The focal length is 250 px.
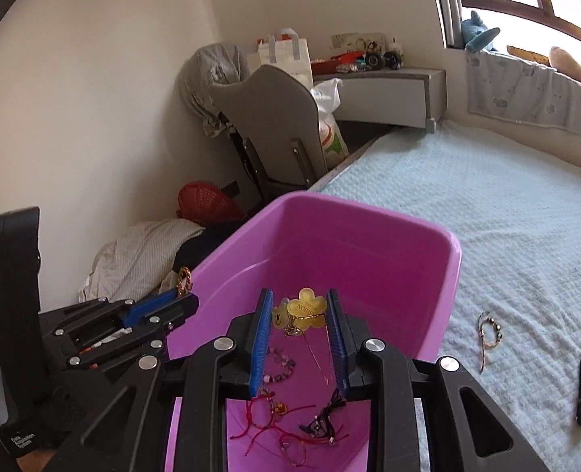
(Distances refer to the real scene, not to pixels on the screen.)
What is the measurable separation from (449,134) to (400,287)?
0.88 metres

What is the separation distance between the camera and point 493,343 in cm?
26.3

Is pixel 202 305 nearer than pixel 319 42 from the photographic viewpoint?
Yes

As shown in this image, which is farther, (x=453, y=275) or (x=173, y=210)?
(x=173, y=210)

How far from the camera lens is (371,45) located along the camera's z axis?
3.055 feet

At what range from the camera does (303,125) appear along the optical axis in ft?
2.35

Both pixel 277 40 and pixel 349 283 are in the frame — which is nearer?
pixel 349 283

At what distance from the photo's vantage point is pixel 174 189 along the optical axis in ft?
3.83

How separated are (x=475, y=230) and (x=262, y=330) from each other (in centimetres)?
54.9

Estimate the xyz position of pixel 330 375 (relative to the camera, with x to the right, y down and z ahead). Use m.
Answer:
(0.057, 0.203, 0.317)

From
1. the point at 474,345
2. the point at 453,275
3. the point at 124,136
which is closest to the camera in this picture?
the point at 453,275

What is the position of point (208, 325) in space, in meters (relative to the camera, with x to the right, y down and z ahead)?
(-0.107, 0.115, 0.294)

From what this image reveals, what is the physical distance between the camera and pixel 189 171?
119.6 centimetres

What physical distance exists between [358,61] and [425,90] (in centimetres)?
36.1

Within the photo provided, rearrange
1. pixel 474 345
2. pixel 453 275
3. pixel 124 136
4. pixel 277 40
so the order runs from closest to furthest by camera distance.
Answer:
1. pixel 453 275
2. pixel 474 345
3. pixel 277 40
4. pixel 124 136

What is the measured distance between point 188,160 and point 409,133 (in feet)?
3.46

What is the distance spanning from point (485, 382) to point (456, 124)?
3.601ft

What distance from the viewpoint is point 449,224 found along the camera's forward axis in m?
0.47

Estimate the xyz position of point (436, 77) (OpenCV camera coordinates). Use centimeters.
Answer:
(54.6, -60.6, 67.7)

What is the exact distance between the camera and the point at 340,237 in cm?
33.9

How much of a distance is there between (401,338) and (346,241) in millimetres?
173

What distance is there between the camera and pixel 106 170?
2.880ft

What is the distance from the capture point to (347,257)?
352mm
